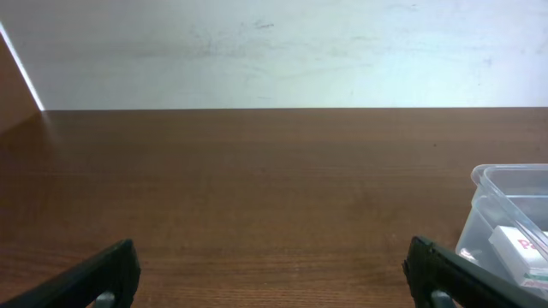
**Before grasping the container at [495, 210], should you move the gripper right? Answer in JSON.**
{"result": true}

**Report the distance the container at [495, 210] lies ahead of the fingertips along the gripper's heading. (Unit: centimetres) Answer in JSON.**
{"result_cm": 11.1}

